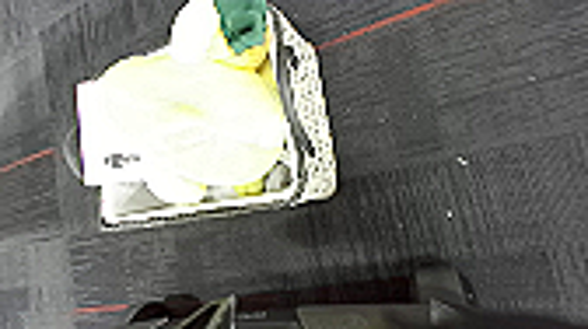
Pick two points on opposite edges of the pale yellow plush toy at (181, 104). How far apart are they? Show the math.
True size ≈ 20.4 cm
Opposite edges: (111, 116), (273, 89)
Apparent size = √((273 - 111)² + (116 - 89)²) = 164 px
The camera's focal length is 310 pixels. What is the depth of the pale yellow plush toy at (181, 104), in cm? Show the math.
Distance from the camera = focal length × true size / apparent size = 310 × 20.4 / 164 = 38.6 cm
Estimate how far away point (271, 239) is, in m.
0.602
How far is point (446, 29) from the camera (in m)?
0.489
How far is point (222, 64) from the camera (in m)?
0.378
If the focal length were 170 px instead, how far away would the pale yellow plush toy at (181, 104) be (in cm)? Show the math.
Distance from the camera = focal length × true size / apparent size = 170 × 20.4 / 164 = 21.1 cm
